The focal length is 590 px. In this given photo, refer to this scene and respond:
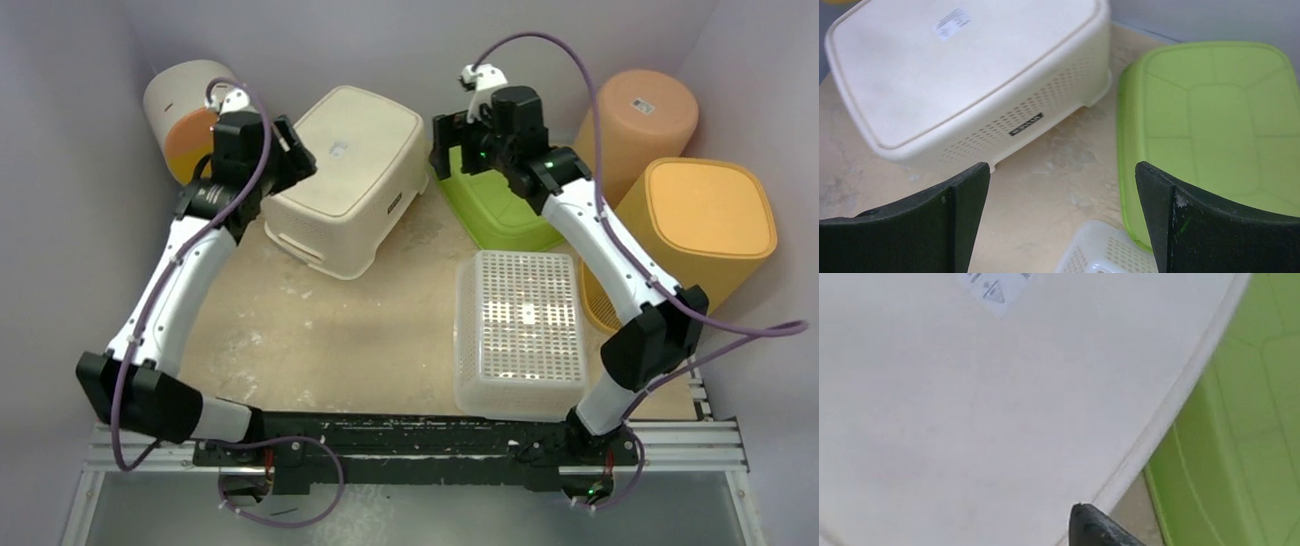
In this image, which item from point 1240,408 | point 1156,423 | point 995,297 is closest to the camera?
point 995,297

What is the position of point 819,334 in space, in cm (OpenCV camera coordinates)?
(-10.1, -3.2, 23.4)

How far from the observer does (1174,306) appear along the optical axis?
35.0cm

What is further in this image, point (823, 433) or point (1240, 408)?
point (1240, 408)

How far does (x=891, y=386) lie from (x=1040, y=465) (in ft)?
0.266

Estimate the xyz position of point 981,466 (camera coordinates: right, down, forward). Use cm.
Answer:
(-3.6, 2.6, 26.5)

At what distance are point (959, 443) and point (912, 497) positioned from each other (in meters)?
0.034

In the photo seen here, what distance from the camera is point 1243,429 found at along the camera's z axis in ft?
1.735

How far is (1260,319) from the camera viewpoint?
0.572 m

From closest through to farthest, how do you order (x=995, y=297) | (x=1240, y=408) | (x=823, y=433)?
(x=823, y=433), (x=995, y=297), (x=1240, y=408)

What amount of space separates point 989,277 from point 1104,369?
7.8 centimetres

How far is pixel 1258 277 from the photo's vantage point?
0.583 metres

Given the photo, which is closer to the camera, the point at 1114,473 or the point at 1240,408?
the point at 1114,473

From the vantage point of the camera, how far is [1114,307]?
1.071 ft

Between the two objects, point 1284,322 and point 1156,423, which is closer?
point 1156,423

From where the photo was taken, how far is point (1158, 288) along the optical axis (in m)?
0.346

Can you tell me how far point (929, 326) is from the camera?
0.264 metres

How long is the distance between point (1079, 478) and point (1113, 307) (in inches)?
3.84

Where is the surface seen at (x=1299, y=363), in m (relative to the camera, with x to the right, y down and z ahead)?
(0.222, -0.043, 0.589)

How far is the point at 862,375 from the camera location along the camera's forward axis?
0.795ft

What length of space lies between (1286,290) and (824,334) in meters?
0.488

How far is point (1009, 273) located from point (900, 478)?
0.118m

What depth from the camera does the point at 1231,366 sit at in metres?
0.537
